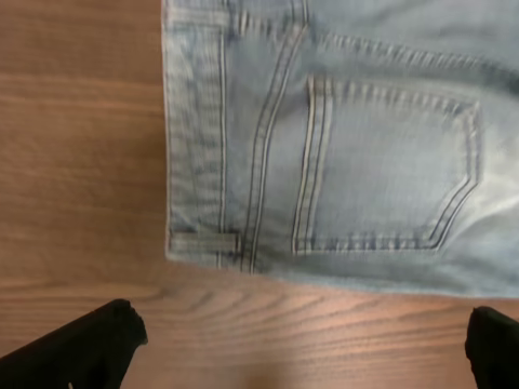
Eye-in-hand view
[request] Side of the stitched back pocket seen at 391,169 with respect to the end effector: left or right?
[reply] Right
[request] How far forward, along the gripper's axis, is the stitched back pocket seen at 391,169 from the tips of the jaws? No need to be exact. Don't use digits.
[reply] Seven inches
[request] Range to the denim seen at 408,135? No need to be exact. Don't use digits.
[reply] Ten inches
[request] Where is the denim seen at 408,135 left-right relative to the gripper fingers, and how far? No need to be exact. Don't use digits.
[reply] Right three inches
